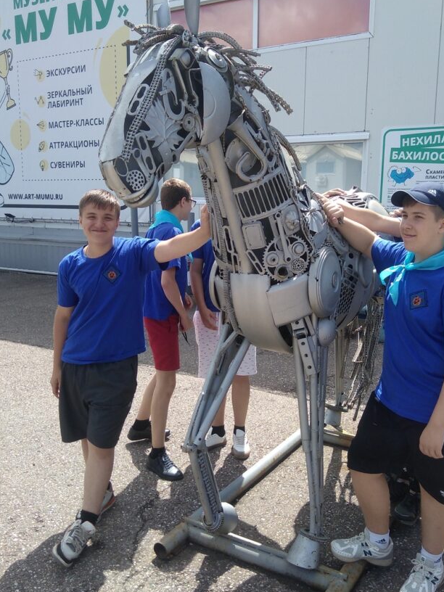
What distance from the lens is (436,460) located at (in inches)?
80.7

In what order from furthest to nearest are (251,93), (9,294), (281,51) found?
1. (9,294)
2. (281,51)
3. (251,93)

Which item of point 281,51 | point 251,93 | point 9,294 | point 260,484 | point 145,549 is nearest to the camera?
point 251,93

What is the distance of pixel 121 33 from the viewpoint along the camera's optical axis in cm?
861

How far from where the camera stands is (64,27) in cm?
927

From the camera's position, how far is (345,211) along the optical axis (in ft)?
8.35

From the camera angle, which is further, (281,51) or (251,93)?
(281,51)

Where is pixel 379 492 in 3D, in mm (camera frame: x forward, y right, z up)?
(2237, 689, -859)

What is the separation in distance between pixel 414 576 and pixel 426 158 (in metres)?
5.15

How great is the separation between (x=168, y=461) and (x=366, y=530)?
1303mm

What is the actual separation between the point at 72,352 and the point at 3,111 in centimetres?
936

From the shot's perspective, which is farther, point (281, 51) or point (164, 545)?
point (281, 51)

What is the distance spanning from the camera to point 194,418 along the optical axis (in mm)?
2287

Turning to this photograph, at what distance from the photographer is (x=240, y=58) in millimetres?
2087

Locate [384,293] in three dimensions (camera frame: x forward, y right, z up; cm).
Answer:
(296, 94, 1)

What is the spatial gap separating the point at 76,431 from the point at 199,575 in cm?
94

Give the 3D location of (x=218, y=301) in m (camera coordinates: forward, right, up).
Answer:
(2.36, -0.01, -0.02)

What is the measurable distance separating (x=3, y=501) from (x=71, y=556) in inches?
30.8

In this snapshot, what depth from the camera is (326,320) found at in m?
2.25

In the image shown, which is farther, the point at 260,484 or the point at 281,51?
the point at 281,51

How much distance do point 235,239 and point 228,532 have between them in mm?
1386

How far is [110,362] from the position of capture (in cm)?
260

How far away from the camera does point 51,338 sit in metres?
6.28
